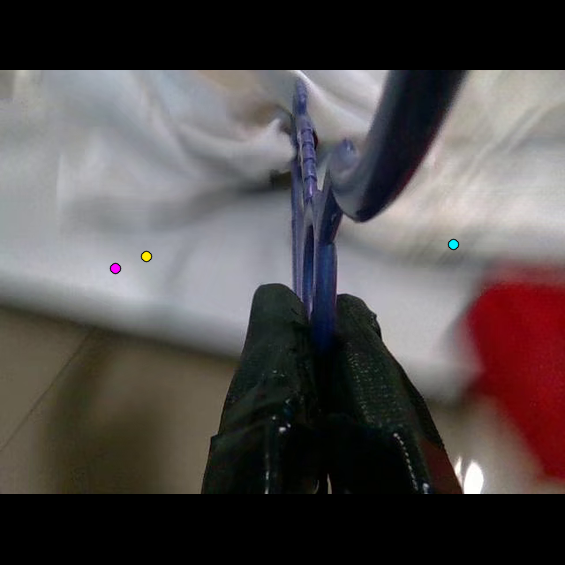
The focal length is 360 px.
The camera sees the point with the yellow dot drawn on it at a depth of 0.243 metres.
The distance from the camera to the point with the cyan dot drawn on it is 0.222 metres.
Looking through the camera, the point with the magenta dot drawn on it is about 0.237 metres away.
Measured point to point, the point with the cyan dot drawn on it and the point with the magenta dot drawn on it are 0.218 metres apart.
